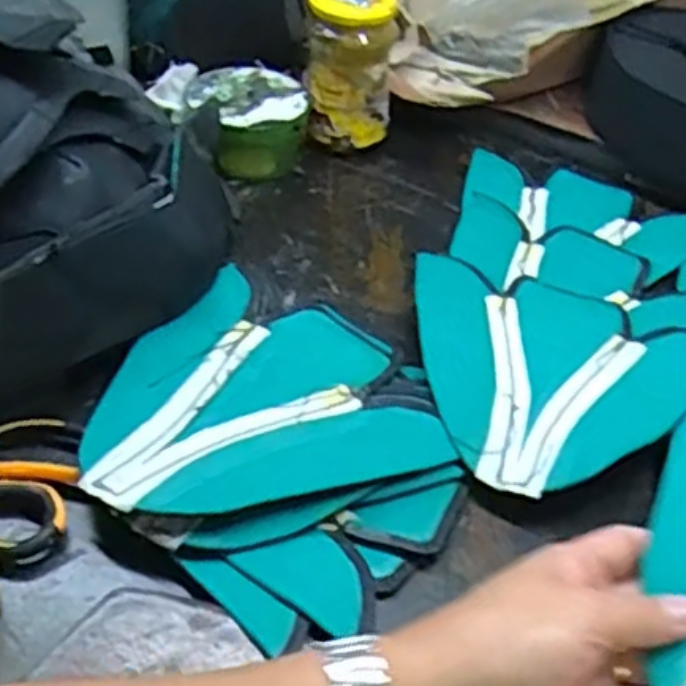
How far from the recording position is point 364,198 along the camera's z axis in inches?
29.09

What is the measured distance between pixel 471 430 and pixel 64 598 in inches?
9.45

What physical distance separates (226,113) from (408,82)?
0.602 feet

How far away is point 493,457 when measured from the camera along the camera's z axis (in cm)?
52.2

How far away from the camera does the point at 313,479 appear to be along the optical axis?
0.49 metres

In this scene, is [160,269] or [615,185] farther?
[615,185]

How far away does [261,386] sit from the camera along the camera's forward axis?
53.7 centimetres

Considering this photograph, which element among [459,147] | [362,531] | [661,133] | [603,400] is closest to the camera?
[362,531]

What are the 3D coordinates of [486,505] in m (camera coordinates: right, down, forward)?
(0.083, 0.094, 0.523)

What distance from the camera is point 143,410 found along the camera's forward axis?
0.52m

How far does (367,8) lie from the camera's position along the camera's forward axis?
70.4cm

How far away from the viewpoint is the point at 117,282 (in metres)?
0.54

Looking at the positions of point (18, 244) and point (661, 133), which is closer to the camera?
point (18, 244)

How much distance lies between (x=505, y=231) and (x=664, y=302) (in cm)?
13.0

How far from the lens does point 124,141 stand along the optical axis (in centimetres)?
60.6

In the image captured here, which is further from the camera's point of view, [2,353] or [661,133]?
[661,133]

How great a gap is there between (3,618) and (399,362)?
10.66 inches

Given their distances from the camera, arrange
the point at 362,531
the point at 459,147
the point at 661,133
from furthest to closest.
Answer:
the point at 459,147 > the point at 661,133 > the point at 362,531

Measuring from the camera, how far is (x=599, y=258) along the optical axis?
2.259 ft

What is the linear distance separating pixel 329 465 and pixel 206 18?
49.7 cm

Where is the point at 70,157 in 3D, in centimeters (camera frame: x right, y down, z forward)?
(-16.2, -11.0, 53.9)

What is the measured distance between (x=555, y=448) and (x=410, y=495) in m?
0.09

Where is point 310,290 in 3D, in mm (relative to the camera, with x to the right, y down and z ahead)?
(-23, -38, 649)
